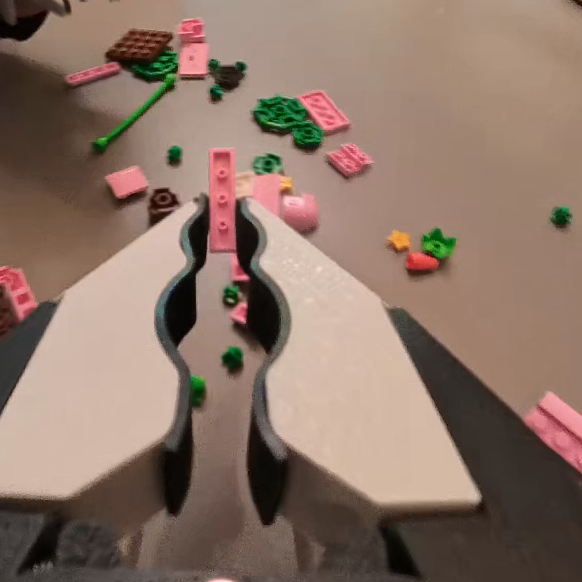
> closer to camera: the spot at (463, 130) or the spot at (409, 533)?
spot at (409, 533)
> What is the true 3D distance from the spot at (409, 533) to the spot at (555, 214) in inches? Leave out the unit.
9
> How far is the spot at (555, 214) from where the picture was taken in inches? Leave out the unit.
10
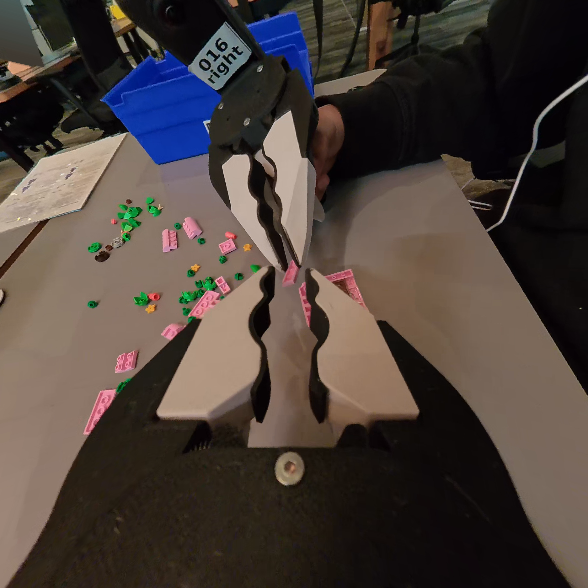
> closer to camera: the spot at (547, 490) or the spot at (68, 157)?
spot at (547, 490)
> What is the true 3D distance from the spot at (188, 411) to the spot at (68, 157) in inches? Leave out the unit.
30
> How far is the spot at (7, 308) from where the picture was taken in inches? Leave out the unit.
12
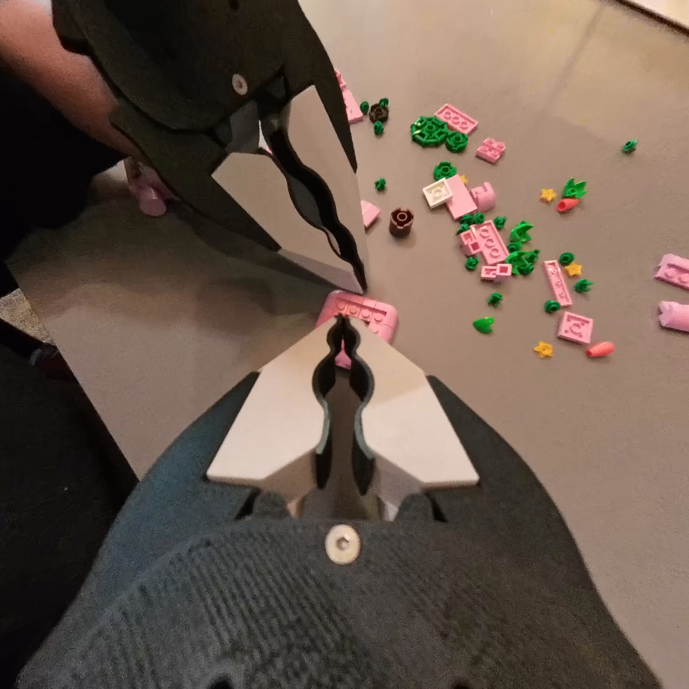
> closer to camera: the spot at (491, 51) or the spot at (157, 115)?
spot at (157, 115)
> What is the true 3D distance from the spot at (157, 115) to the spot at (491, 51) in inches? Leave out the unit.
12
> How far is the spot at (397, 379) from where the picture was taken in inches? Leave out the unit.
4
